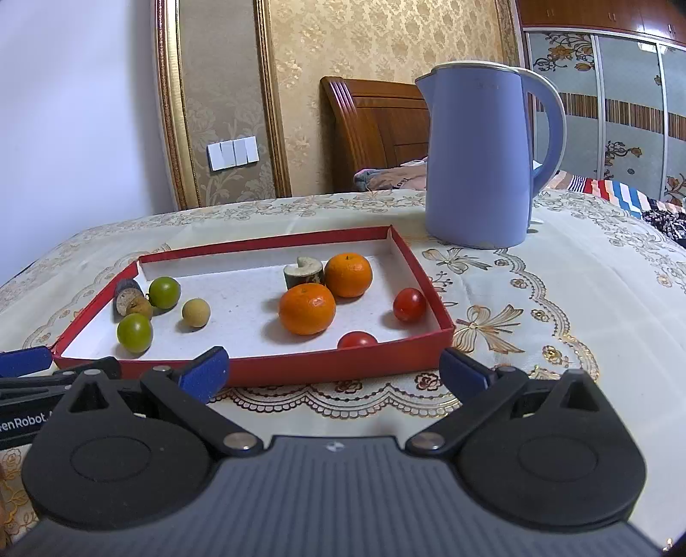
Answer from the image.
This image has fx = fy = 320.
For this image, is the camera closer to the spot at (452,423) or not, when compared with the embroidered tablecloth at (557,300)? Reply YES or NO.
YES
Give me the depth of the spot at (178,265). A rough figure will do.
35 cm
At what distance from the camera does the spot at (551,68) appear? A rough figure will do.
228 cm
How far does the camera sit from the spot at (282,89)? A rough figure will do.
105 cm
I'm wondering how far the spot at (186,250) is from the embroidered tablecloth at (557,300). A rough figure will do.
41 cm
